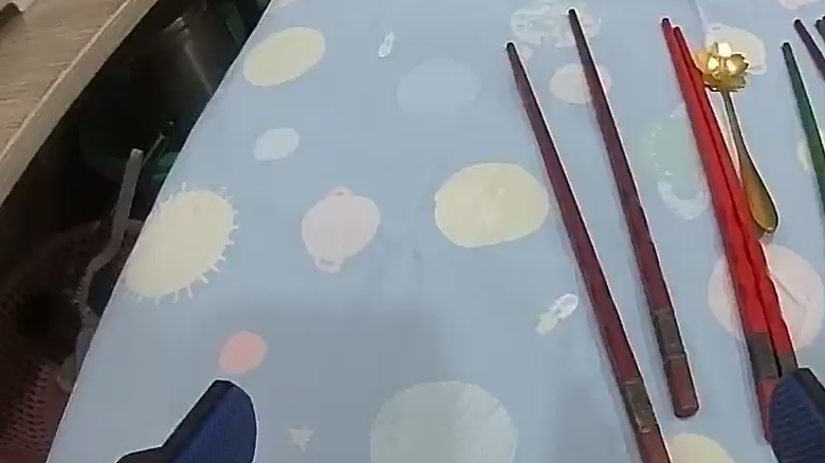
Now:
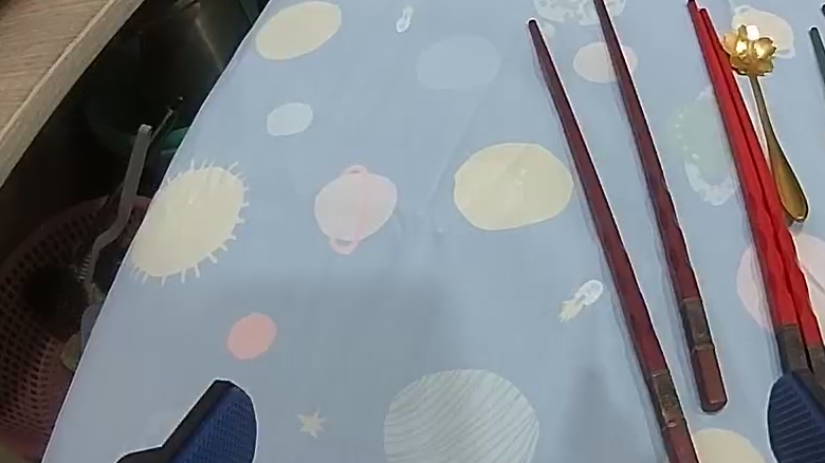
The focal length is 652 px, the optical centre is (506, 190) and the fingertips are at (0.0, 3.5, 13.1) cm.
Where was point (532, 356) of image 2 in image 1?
[510, 367]
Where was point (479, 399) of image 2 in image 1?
[460, 409]
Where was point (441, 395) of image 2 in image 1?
[424, 406]
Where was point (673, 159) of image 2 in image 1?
[646, 176]
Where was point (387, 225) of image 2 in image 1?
[370, 245]
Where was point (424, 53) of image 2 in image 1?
[405, 77]
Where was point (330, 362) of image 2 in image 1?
[318, 376]
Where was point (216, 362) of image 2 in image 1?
[208, 378]
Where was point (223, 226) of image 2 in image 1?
[214, 248]
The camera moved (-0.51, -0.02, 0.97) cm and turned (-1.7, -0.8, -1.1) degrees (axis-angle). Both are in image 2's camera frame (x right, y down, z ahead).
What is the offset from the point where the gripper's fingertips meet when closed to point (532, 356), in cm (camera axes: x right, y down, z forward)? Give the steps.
Match in image 1: (510, 367)
Lens distortion: small
Corrected for the turn = (510, 367) rotated by (1.7, 0.8, 1.1) degrees = (516, 347)
Parallax in x = 516 - 532 = -16 px
Pixels from centre = 516 - 506 = 10 px
Depth = (focal length * move right - pixels from centre * move ahead) / parallax = (652 * (-0.51) - 10 * 0.97) / (-16) = (-332.52 - 9.7) / (-16) = -342.22 / (-16) = 21.4 cm
Right of the camera: about 0.9 cm
Down from the camera: about 5.6 cm
From the fingertips = (right, down, depth) - fingertips = (0.9, 5.6, 21.4) - (0.0, 3.5, 13.1) = (0.9, 2.1, 8.3) cm
Would the fingertips close on that exact spot? no
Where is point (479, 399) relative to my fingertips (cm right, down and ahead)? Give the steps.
Match in image 1: (460, 409)
Lens distortion: too large to triangulate
Estimated depth: about 20.3 cm
Right of the camera: about -0.9 cm
Down from the camera: about 6.7 cm
From the fingertips = (right, down, depth) - fingertips = (-0.9, 6.7, 20.3) - (0.0, 3.5, 13.1) = (-0.9, 3.2, 7.2) cm
Would the fingertips close on that exact spot? no
